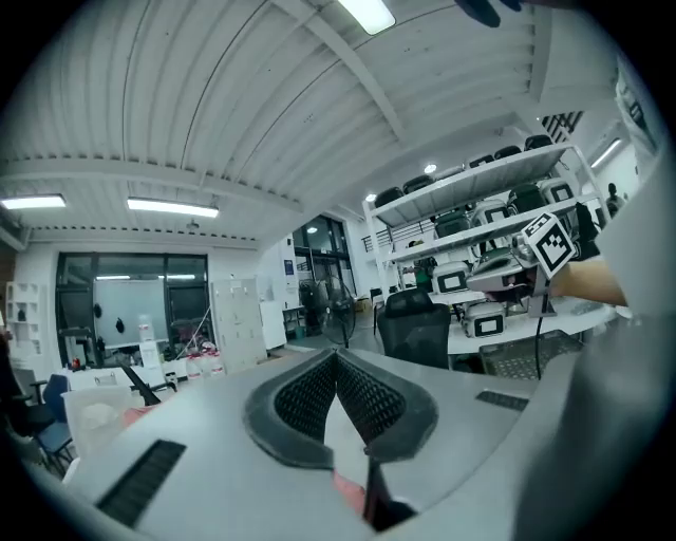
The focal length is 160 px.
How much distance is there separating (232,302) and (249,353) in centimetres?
106.0

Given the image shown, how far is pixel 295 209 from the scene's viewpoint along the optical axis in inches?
99.55

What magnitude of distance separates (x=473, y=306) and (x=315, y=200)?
2478 millimetres

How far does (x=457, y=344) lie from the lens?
97.0 cm

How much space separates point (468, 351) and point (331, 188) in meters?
2.478

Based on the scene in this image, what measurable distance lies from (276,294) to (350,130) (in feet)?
12.086

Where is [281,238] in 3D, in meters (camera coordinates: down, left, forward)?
(-0.768, 1.140, 3.360)

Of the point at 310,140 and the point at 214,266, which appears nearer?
the point at 310,140

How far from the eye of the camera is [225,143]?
1187mm

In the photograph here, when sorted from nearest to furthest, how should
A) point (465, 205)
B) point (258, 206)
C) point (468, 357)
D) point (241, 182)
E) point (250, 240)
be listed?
point (468, 357)
point (465, 205)
point (241, 182)
point (258, 206)
point (250, 240)

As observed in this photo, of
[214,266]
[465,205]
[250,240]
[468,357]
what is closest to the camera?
[468,357]

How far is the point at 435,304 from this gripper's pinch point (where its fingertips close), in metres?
1.106

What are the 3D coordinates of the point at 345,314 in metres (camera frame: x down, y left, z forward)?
(0.455, -0.136, 1.733)

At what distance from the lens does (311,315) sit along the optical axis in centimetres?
440.8

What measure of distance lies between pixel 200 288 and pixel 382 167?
405.2cm

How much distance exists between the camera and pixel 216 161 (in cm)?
135.8

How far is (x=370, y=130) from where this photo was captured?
1.423 m

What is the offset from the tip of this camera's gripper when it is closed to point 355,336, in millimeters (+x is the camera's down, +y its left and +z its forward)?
(1226, -432, 2976)

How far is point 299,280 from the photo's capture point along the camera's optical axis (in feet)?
16.048

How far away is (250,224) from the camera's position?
301.7 centimetres

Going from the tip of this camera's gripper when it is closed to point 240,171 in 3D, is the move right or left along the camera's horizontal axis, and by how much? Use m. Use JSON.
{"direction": "left", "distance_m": 1.183}

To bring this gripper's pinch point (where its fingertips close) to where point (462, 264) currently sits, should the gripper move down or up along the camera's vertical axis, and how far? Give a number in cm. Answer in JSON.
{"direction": "up", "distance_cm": 12.1}

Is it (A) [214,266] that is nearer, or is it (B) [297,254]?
(A) [214,266]

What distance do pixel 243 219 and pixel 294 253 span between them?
2.141 m

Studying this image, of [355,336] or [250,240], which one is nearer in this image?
[355,336]

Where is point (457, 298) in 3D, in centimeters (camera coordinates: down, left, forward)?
(17.3, -85.0, 92.7)

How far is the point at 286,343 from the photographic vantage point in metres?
3.393
